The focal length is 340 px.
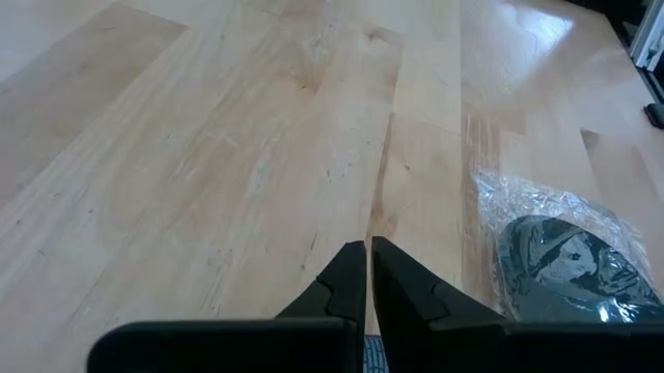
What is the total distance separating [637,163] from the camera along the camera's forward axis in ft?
0.764

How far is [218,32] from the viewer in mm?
216

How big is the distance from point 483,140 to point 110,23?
9.40 inches

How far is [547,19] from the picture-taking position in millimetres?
348

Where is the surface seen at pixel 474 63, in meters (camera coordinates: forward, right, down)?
(0.262, 0.110, -0.099)

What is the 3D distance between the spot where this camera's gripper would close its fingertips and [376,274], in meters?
0.016

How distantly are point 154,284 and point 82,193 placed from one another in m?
0.052

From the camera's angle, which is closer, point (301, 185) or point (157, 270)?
point (157, 270)

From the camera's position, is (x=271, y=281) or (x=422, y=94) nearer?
(x=271, y=281)

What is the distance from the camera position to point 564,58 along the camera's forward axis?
0.303 metres

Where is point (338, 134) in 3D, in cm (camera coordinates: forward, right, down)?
(18.7, 0.2, -3.1)

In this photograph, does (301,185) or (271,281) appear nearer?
(271,281)

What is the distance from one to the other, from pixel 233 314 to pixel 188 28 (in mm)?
182

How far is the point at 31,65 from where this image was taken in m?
0.168

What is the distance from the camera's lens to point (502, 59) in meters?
0.277

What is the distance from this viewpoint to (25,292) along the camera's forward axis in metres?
0.113

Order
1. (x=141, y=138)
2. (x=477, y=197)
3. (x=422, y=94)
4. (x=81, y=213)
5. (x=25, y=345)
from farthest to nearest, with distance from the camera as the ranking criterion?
1. (x=422, y=94)
2. (x=477, y=197)
3. (x=141, y=138)
4. (x=81, y=213)
5. (x=25, y=345)

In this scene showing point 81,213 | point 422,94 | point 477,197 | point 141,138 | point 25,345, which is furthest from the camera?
point 422,94

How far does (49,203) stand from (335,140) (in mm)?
129

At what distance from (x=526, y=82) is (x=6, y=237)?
323mm

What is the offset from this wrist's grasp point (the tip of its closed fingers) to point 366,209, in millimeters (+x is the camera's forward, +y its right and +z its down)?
(52, 5, -10)

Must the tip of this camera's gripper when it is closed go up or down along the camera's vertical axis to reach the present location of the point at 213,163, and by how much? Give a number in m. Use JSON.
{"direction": "up", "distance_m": 0.032}

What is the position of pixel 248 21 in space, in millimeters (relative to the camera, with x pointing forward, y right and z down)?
(230, -60, -117)

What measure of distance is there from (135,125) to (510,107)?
237 millimetres

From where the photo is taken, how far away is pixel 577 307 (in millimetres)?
136

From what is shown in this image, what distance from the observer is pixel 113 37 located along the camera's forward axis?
19.2cm

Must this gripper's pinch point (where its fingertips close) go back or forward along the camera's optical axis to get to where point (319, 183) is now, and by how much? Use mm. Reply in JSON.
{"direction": "forward", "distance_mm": 55}
